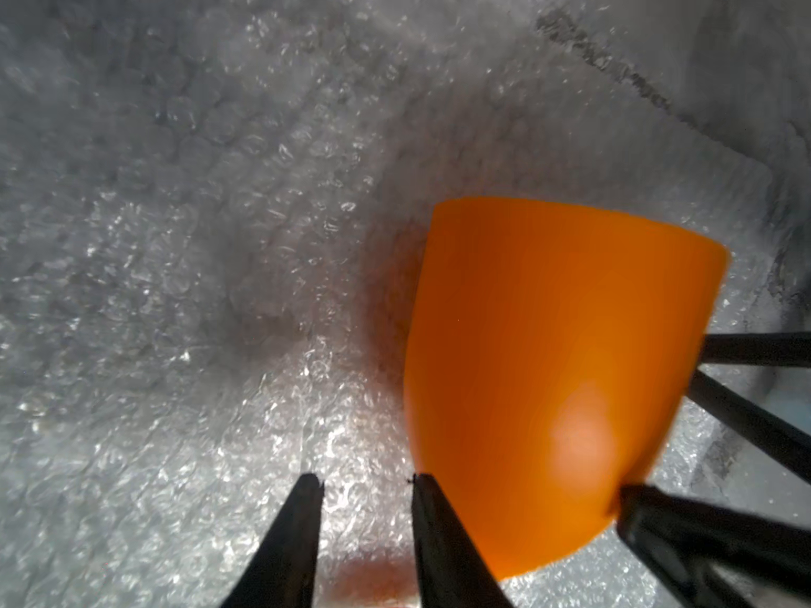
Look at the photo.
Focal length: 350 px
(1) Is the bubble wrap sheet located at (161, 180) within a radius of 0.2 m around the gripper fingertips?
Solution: yep
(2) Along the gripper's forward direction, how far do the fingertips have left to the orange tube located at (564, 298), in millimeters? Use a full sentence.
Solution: For the fingertips to be even with the orange tube located at (564, 298), the arm must advance 17 mm.
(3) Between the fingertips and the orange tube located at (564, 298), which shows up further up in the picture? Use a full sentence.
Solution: In the picture, the orange tube located at (564, 298) appears further up.
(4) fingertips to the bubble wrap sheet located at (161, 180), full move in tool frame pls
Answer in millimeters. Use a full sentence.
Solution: The hand-frame displacement from the fingertips to the bubble wrap sheet located at (161, 180) is 68 mm to the left, 69 mm up and 56 mm forward.
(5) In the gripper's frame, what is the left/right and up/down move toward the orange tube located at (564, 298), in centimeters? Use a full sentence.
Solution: The alignment correction needed for the orange tube located at (564, 298) in the gripper's frame is 4.8 cm to the right and 4.9 cm up.
